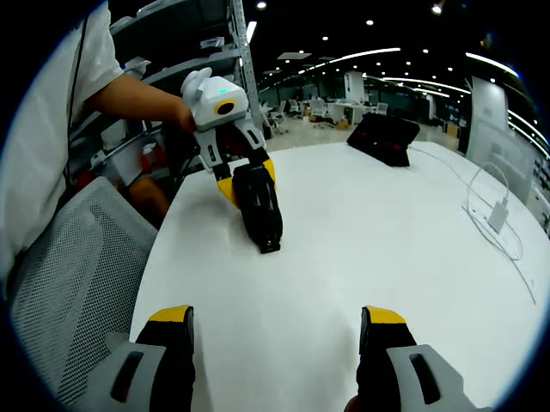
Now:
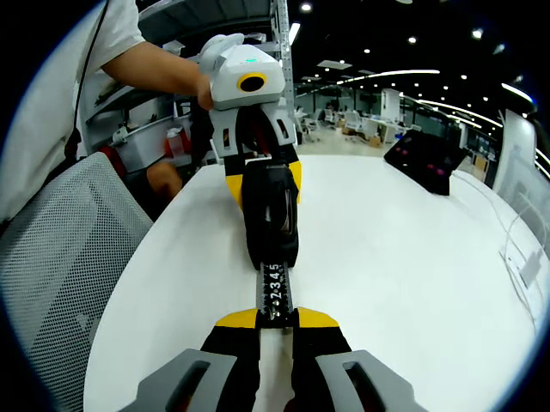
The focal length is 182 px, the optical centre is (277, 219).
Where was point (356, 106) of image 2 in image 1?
[320, 93]
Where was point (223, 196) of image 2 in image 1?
[210, 197]
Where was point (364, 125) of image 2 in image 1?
[331, 110]
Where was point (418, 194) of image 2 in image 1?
[381, 169]
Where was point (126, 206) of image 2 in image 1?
[131, 220]
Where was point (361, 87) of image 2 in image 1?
[323, 73]
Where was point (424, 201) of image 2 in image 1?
[386, 175]
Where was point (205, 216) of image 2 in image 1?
[202, 216]
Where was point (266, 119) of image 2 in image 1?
[239, 132]
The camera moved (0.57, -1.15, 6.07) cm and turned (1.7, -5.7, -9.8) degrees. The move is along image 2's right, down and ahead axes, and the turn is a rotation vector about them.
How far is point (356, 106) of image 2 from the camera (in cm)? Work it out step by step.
Same point in image 1: (320, 93)
Lens distortion: too large to triangulate
Estimated depth ~ 436.8 cm
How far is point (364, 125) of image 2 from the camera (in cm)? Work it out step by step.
Same point in image 1: (331, 110)
Lens distortion: too large to triangulate
Estimated depth ~ 338.6 cm
